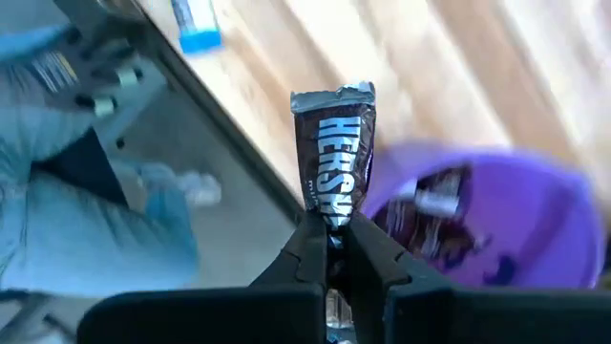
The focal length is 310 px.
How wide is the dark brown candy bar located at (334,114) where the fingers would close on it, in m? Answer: around 0.024 m
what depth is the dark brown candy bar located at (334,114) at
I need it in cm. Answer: around 9.8 cm
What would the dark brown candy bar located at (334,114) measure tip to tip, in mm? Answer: around 41 mm
